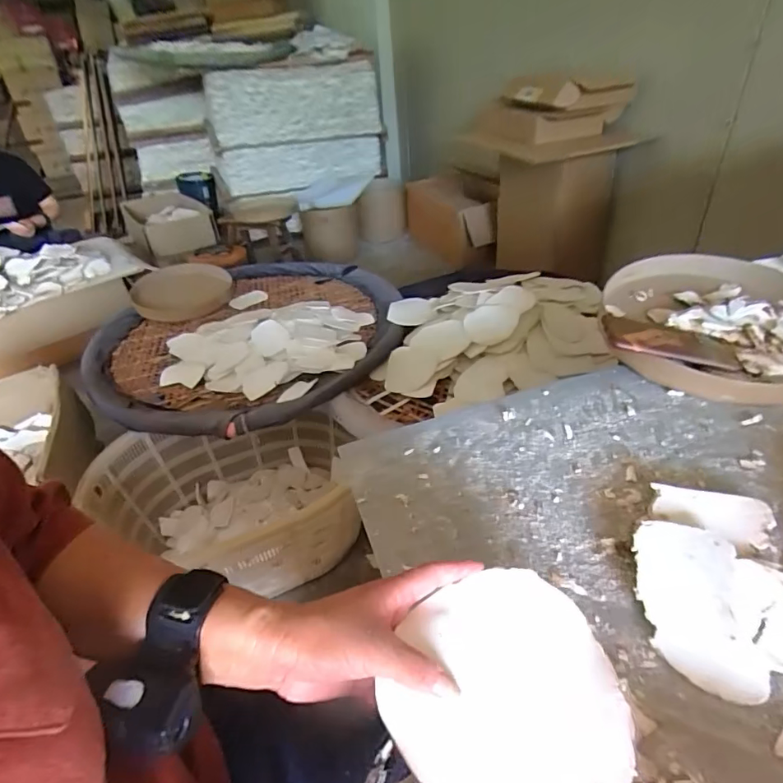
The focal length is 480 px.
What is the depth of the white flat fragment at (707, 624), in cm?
37.8
